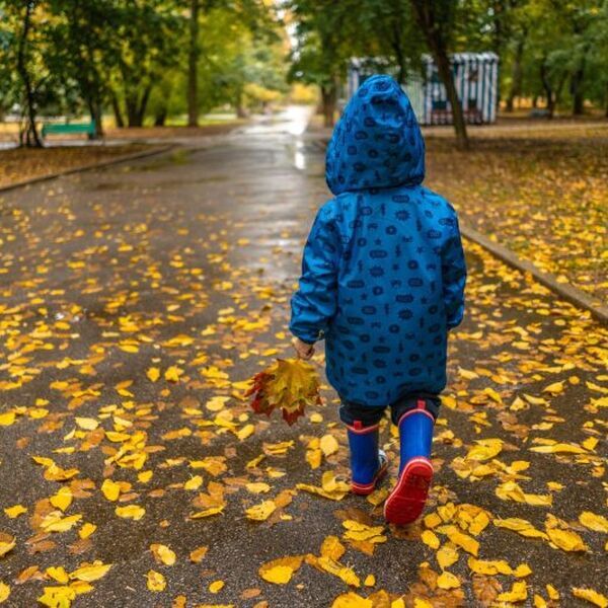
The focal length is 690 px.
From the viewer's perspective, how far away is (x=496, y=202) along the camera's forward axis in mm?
11094

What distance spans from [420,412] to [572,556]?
81 cm

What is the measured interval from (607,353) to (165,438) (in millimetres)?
2999

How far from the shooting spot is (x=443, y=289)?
2.70m

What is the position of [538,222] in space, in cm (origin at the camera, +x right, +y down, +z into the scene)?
(313, -109, 920)

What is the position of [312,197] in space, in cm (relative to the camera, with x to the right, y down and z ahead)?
(16, -200, 1291)

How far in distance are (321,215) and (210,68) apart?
139 feet

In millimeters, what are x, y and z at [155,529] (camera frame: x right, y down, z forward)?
(-634, 962, 2941)

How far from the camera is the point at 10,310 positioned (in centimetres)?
614

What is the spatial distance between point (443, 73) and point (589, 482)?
56.7 feet

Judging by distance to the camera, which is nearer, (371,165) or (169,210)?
(371,165)

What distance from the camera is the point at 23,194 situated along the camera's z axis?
553 inches

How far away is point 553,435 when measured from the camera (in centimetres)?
368

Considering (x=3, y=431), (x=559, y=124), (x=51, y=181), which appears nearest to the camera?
(x=3, y=431)

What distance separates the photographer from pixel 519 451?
3518 millimetres

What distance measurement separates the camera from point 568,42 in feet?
111

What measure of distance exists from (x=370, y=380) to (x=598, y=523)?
116 cm

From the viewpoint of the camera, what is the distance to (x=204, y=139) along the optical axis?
1225 inches

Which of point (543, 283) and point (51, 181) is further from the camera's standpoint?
point (51, 181)

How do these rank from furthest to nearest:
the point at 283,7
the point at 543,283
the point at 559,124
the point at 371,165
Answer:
the point at 559,124
the point at 283,7
the point at 543,283
the point at 371,165

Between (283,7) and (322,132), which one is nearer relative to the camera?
(283,7)

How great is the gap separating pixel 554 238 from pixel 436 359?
6015mm

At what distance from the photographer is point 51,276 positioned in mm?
7391
